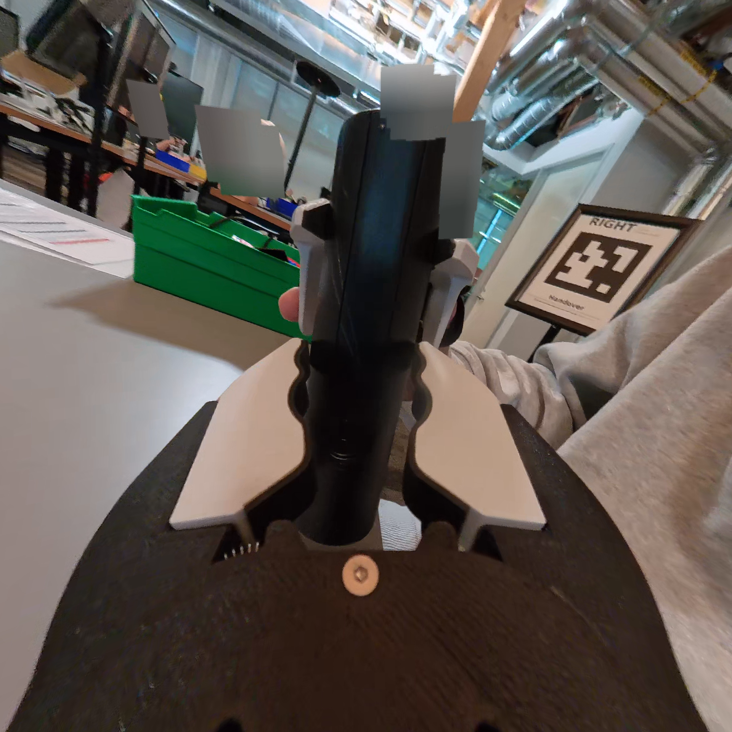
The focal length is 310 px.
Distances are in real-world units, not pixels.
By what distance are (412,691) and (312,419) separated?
0.338ft

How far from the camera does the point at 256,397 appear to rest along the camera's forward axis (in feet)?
0.306

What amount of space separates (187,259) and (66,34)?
834 mm

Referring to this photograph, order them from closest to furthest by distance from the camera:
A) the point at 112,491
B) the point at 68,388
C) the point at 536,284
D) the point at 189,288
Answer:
the point at 112,491 → the point at 68,388 → the point at 189,288 → the point at 536,284

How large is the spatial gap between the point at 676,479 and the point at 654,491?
1.5 cm

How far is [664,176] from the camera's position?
243.3cm

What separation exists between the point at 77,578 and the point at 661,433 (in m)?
0.324

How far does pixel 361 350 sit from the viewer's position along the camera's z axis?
120mm

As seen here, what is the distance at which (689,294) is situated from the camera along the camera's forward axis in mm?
270

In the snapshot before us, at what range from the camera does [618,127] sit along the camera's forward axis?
2.520 meters

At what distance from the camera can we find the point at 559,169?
324.1 cm

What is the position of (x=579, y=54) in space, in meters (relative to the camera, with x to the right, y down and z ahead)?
(1.348, -1.968, 1.941)

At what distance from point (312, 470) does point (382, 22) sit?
5284mm

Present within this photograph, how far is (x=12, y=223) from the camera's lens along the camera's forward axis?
15.55 inches

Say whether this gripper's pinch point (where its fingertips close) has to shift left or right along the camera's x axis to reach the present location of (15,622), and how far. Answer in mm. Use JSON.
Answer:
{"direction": "left", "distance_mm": 125}

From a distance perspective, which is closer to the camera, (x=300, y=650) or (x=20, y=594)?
(x=300, y=650)

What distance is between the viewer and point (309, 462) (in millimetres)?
73

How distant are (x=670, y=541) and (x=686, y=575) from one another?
1.8 centimetres

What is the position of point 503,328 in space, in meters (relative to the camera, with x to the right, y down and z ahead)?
(1.363, -0.377, 3.054)

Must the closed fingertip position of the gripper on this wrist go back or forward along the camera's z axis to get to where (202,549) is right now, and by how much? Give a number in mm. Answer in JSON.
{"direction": "back", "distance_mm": 87}

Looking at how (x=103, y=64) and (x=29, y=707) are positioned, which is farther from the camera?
(x=103, y=64)

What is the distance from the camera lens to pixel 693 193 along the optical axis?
2270mm

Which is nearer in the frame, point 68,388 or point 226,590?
point 226,590

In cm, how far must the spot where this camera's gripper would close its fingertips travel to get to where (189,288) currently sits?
37.0

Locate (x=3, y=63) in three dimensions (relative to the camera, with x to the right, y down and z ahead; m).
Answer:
(-1.868, -1.559, 1.581)

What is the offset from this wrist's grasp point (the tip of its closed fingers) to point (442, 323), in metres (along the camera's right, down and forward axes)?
(0.038, -0.010, 0.002)

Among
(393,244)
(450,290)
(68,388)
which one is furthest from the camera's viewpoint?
(68,388)
